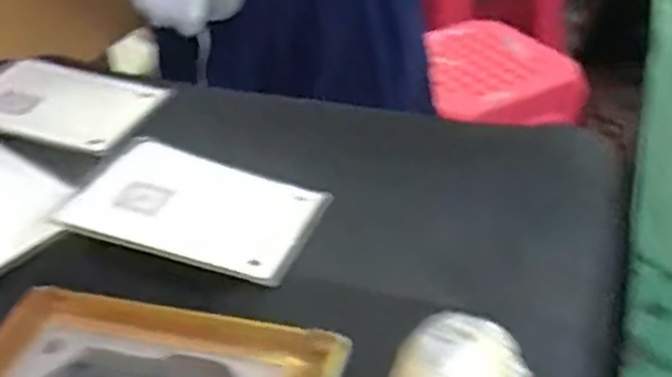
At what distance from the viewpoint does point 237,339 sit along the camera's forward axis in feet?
1.448

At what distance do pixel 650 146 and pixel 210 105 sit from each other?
407mm

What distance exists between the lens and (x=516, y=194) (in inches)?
23.14

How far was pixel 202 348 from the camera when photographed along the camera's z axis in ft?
1.442

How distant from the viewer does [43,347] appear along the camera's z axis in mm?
449

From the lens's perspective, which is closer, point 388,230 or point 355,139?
point 388,230

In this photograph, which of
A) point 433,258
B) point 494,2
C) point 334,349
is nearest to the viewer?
point 334,349

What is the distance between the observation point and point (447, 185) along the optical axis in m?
0.610

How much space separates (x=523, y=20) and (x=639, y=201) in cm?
150.0

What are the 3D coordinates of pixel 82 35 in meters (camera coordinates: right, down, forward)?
(-0.434, -0.261, 1.308)

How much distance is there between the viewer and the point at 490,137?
659mm

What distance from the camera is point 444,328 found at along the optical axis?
42.8 centimetres

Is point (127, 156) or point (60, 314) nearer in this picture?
point (60, 314)

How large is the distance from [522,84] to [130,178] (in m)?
0.838

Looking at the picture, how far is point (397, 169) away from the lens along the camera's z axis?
0.641m

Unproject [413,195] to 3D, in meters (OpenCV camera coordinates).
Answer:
(0.062, 0.005, 0.613)

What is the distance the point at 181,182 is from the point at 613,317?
328mm

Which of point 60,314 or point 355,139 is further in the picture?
point 355,139

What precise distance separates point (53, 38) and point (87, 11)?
89mm

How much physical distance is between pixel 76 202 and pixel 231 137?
0.205 meters

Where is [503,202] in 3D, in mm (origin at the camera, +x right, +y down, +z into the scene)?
(127, 11, 584)

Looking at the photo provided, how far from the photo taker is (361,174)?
2.127 feet

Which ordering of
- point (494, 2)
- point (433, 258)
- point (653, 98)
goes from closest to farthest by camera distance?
point (433, 258)
point (653, 98)
point (494, 2)
